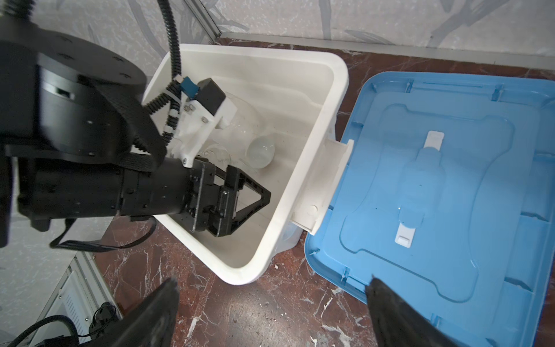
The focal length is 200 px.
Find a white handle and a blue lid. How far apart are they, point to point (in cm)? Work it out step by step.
White handle: pixel (334, 152), depth ≈ 19.6 cm
Blue lid: pixel (471, 194), depth ≈ 25.5 cm
Gap in the image plane ≈ 20.3 cm
Depth gap = 25.5 - 19.6 = 5.9 cm
Total distance = √(gap in the image plane² + depth gap²) = √(20.3² + 5.9²) = 21.1 cm
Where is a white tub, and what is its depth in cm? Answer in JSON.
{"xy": [291, 83], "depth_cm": 26.5}
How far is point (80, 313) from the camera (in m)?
0.495
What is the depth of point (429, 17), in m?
0.318
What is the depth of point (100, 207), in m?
0.156
